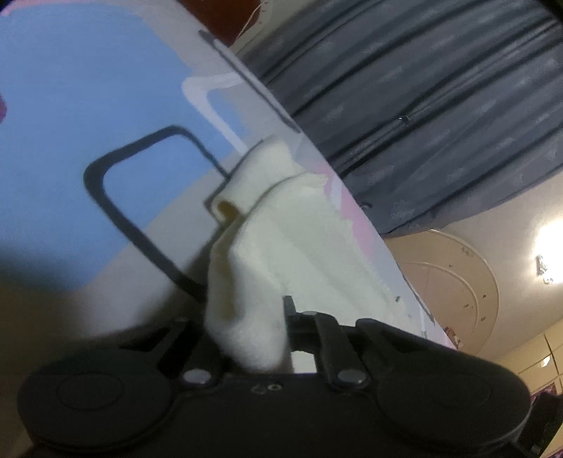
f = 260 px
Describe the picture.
A black gripper is at a crumpled cream cloth lying on a patterned sheet, with a grey curtain behind, in a tilted view of a room.
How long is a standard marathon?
A standard marathon is about 42.2 kilometres long.
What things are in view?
cream cloth, patterned sheet, grey curtain, black gripper
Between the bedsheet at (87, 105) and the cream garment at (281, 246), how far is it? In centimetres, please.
roughly 16.1 cm
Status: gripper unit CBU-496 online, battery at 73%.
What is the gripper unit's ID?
The gripper unit's ID is CBU-496.
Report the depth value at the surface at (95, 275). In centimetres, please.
roughly 8.8 cm
